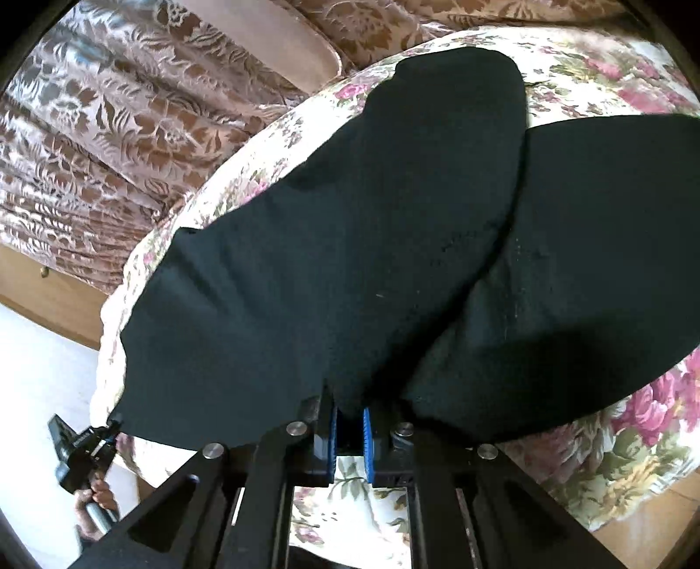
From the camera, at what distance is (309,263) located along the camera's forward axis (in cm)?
17.0

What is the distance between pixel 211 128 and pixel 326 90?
0.262 meters

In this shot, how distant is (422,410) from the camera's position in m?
0.098

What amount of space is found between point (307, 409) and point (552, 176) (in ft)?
0.585

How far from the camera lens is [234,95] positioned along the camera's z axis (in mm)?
347

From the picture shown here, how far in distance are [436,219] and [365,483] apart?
133 millimetres

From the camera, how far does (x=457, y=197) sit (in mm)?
122

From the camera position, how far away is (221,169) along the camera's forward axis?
0.457m

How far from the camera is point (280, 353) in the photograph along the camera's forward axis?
15.4 cm

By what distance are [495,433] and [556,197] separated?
0.409 ft

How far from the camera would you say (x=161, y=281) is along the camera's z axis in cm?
26.7

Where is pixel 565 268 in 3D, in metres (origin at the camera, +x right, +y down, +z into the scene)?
(0.097, -0.016, 0.090)

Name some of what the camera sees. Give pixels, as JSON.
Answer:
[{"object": "floral quilt", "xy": [635, 438]}]

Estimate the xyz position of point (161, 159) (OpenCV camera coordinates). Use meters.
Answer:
(-0.419, -0.326, 0.429)

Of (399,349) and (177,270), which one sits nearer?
(399,349)

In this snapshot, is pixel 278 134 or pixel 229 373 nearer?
pixel 229 373

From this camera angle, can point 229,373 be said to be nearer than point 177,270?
Yes

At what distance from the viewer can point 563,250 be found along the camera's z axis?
94 millimetres
